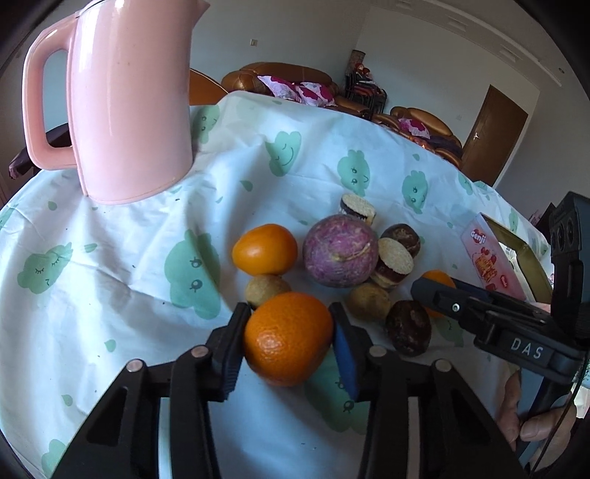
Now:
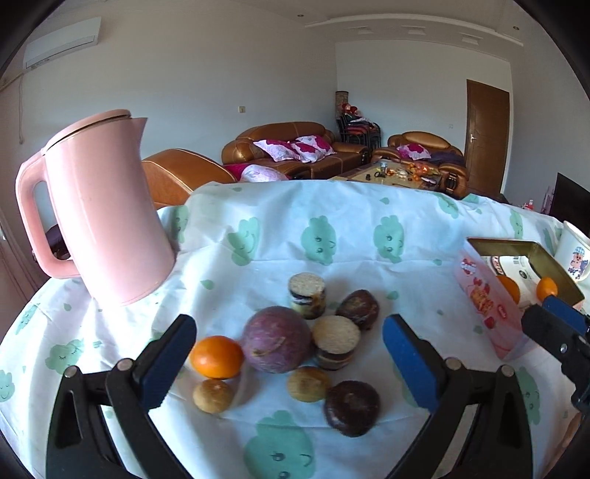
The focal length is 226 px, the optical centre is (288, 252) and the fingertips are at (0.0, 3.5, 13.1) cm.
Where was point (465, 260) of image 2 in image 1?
[476, 230]
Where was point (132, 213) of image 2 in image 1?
[167, 98]
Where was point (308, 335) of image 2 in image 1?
[378, 250]
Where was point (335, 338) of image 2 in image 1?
[396, 259]
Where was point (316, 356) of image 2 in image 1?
[375, 275]
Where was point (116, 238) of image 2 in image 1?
[140, 118]
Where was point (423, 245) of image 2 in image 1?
[439, 206]
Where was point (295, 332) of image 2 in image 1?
[374, 241]
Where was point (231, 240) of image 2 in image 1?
[267, 148]
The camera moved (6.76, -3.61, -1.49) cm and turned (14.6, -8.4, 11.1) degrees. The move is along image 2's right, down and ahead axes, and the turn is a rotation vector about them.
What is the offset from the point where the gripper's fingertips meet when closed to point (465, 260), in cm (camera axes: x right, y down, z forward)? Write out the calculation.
Match in image 1: (476, 230)
Lens distortion: too large to triangulate
Estimated depth ~ 20.3 cm
Right of the camera ~ 20.7 cm
Down from the camera ~ 1.0 cm
Offset = (right, down, depth) - fingertips = (20.7, 1.0, 20.3) - (0.0, 3.5, 13.1) = (20.7, -2.5, 7.2) cm
Between the fingers? no
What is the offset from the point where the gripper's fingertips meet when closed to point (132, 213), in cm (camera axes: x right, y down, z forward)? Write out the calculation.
Match in image 1: (167, 98)
Lens distortion: noticeable, but triangulation still works here
With the camera's turn undone = (167, 98) rotated by (-14.6, 8.4, -11.1) degrees = (200, 196)
Shift in x = 200 - 132 = 68 px
Pixels from centre = 200 - 288 = -88 px
Depth = (focal length * move right - pixels from centre * move ahead) / shift = (226 * 6.76 - (-88) * (-1.49)) / 68 = (1527.76 - 131.12) / 68 = 1396.64 / 68 = 20.5 cm
Right of the camera ~ -17.3 cm
Down from the camera ~ -4.3 cm
Offset = (right, down, depth) - fingertips = (-17.3, -4.3, 20.5) - (0.0, 3.5, 13.1) = (-17.3, -7.8, 7.4) cm
Between the fingers? no
